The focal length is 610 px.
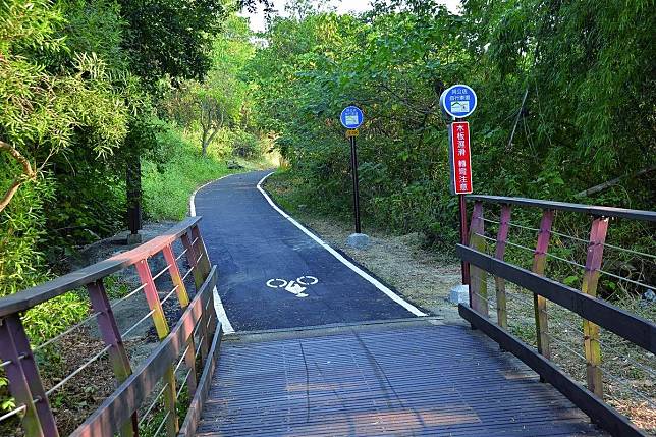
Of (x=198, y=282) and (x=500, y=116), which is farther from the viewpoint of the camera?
(x=500, y=116)

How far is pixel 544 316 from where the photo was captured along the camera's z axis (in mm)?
4531

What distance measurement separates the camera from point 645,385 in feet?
16.9

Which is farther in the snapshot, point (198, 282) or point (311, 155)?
point (311, 155)

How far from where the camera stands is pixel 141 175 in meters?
11.8

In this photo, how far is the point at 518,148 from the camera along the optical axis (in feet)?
35.5

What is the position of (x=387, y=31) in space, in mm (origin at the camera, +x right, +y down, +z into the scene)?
(1478, -4648, 15109)

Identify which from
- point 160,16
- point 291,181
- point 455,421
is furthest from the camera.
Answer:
point 291,181

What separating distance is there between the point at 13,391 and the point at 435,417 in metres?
2.84

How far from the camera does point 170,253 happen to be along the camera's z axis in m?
4.35

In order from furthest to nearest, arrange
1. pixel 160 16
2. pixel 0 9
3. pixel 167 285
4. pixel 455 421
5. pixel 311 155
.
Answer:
pixel 311 155, pixel 160 16, pixel 167 285, pixel 0 9, pixel 455 421

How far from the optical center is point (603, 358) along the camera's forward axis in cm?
584

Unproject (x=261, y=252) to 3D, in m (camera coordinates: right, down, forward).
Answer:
(-1.38, 0.70, 12.60)

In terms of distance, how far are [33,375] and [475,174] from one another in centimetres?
1013

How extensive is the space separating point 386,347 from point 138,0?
8.62 meters

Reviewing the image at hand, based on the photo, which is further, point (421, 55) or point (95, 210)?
point (421, 55)

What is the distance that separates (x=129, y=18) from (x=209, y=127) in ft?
102

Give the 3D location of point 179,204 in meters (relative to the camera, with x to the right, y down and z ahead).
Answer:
(-5.27, -0.51, 21.67)

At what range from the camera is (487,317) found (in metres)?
5.89

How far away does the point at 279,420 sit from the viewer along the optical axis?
411 cm

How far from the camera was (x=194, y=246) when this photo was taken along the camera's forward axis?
5.66 meters

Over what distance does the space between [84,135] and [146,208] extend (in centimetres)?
975

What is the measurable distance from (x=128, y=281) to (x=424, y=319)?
594cm
